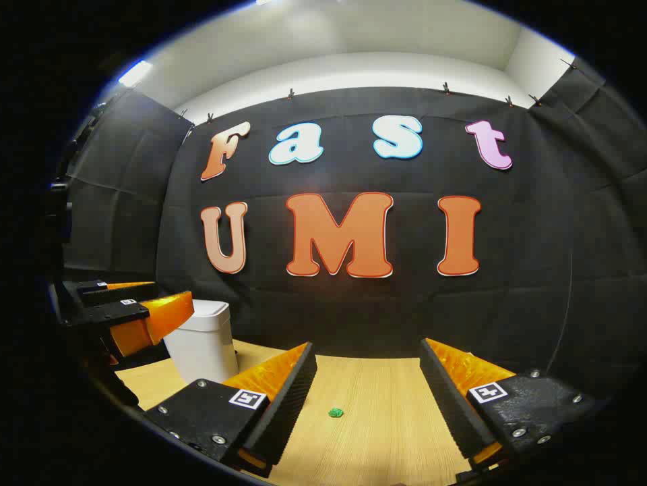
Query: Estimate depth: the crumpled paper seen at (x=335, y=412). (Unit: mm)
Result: 373
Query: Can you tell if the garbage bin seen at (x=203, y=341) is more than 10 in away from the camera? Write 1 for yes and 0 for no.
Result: 1
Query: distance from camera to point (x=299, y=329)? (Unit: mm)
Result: 758
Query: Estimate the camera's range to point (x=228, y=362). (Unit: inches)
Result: 21
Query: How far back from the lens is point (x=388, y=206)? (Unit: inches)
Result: 26
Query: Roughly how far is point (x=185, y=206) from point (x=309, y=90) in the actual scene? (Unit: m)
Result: 0.88
